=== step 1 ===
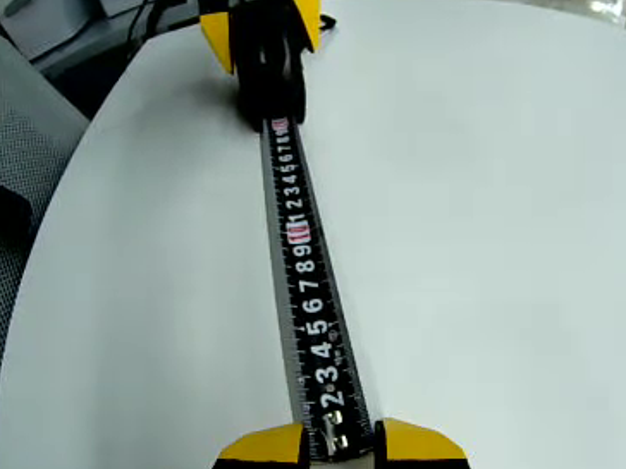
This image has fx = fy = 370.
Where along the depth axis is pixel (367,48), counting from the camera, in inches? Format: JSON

{"result_in": 12}

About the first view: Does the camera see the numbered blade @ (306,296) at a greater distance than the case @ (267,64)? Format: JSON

{"result": false}

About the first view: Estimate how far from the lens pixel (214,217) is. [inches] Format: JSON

{"result_in": 8}

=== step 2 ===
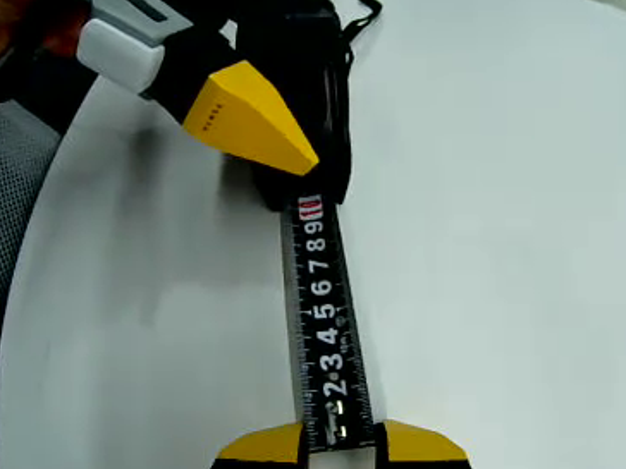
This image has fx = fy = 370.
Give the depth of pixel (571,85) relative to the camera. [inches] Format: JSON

{"result_in": 8}

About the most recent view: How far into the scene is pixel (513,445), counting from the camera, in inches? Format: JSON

{"result_in": 4}

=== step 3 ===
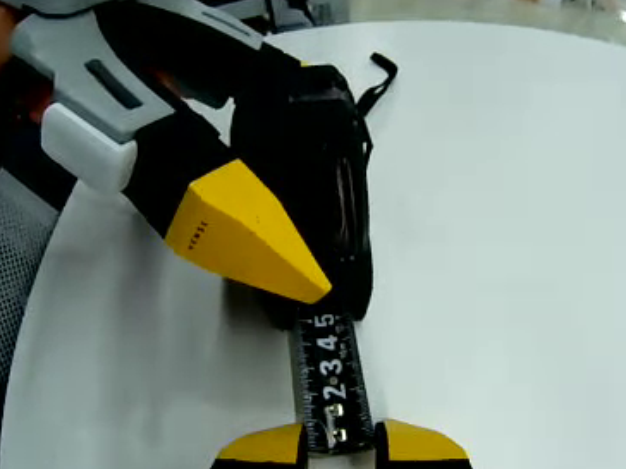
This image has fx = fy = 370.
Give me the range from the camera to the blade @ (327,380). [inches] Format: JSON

{"result_in": 5}

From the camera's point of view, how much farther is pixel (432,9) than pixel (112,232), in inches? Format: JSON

{"result_in": 89}

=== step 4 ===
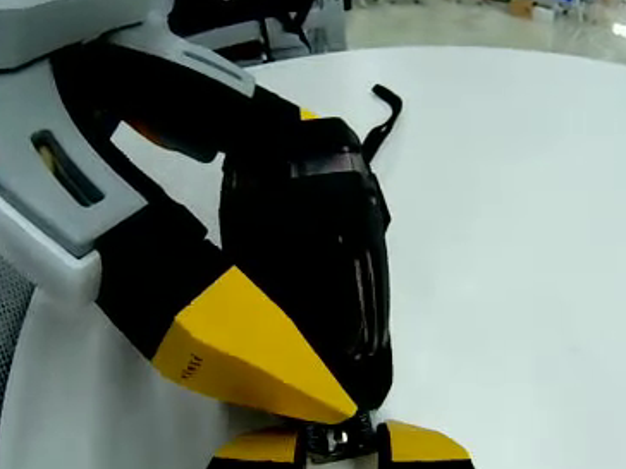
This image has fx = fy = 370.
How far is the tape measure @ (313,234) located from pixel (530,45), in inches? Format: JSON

{"result_in": 129}

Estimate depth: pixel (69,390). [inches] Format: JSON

{"result_in": 6}

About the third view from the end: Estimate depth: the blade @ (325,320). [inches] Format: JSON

{"result_in": 5}

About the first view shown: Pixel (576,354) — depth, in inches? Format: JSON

{"result_in": 5}

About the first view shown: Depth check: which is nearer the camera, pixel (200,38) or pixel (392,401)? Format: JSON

{"result": "pixel (392,401)"}

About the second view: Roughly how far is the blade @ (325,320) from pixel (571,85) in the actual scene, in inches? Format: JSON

{"result_in": 10}

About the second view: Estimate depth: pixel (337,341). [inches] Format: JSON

{"result_in": 5}

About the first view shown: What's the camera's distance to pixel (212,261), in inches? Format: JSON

{"result_in": 7}

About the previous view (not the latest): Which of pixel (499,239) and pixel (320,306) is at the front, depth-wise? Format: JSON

{"result": "pixel (320,306)"}

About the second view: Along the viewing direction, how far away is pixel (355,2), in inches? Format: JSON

{"result_in": 12}

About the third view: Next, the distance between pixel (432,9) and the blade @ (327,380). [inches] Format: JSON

{"result_in": 126}

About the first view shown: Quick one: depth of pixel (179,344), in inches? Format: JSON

{"result_in": 6}

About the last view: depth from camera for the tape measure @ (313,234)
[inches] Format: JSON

{"result_in": 3}

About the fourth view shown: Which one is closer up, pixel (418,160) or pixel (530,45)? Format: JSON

{"result": "pixel (418,160)"}

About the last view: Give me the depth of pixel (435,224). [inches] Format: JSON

{"result_in": 7}

